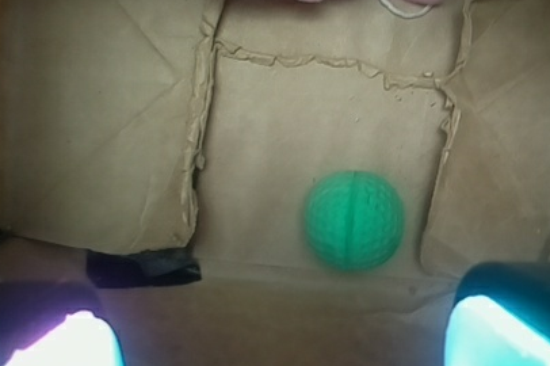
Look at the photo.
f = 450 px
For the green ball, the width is 38mm.
